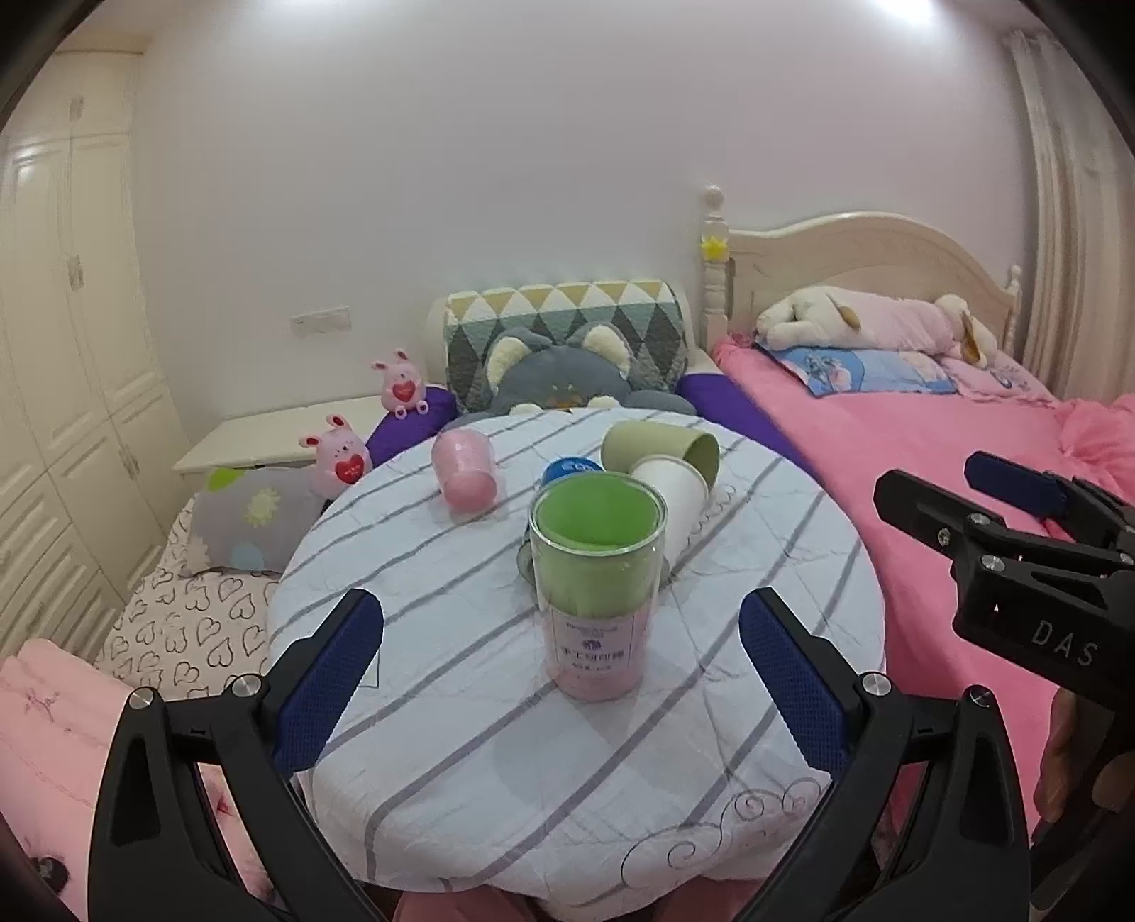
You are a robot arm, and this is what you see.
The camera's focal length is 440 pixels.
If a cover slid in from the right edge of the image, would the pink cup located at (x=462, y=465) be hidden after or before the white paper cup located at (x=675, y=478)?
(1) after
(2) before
1
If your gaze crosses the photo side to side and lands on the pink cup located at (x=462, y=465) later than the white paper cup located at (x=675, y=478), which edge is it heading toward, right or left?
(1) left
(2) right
1
